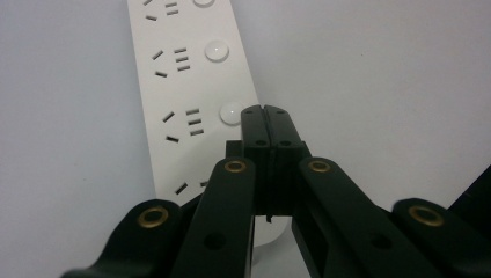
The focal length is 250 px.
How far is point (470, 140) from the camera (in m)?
0.172
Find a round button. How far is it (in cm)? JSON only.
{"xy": [217, 48], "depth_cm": 16.1}
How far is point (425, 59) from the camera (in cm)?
18.9
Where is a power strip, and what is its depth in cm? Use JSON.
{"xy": [197, 86], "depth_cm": 15.6}
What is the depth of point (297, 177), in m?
0.076
